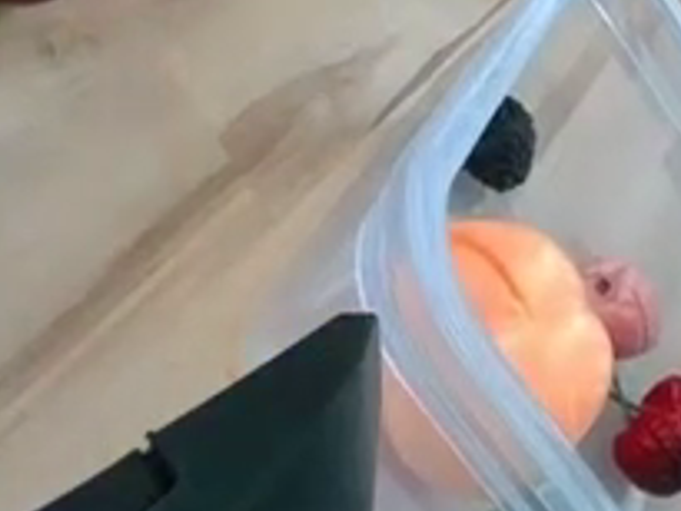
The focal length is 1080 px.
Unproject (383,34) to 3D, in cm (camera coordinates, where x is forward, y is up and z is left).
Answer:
(29.6, 6.1, -1.3)

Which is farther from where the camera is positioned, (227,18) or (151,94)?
(227,18)

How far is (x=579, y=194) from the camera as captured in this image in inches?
13.77

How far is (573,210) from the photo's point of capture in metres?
0.34

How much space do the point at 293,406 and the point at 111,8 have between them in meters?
0.16

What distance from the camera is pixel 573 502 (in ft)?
0.54

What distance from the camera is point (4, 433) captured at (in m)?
0.18

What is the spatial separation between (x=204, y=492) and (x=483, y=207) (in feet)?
0.77

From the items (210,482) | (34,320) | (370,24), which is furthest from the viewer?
(370,24)

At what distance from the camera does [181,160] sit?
0.733ft

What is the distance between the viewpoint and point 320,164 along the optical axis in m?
0.26

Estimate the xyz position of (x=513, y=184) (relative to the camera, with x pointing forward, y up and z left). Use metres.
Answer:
(0.295, 0.020, -0.048)

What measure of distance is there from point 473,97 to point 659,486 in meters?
0.16

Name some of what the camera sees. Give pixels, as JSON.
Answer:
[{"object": "fruit", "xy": [526, 326]}]

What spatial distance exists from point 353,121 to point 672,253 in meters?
0.17

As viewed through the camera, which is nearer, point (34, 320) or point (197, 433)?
point (197, 433)

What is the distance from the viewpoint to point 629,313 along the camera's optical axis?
0.29 metres

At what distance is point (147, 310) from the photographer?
204 millimetres
